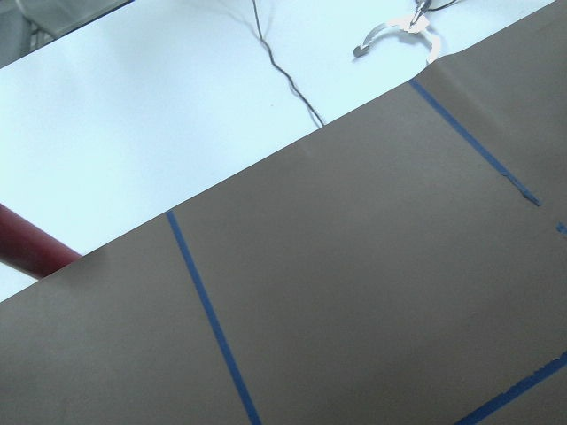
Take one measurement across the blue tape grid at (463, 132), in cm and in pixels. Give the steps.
Real span ~ 25.3 cm
Opposite edges: (410, 80), (538, 206)
Apparent span = sqrt((538 - 410)**2 + (206 - 80)**2) = 180 px
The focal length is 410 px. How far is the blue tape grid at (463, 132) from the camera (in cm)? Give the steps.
Depth = focal length * real span / apparent span = 410 * 25.3 / 180 = 57.6 cm
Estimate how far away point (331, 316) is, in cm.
47.5
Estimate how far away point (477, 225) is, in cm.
49.5
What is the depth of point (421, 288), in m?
0.472
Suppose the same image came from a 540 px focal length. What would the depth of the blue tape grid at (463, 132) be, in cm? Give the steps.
Depth = focal length * real span / apparent span = 540 * 25.3 / 180 = 75.9 cm
